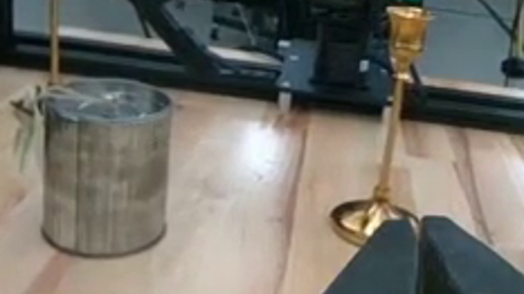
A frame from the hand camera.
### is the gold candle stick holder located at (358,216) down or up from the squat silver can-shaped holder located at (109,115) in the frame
down

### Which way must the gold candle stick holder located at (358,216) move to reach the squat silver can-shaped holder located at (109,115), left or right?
left

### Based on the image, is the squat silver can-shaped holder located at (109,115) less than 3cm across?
no

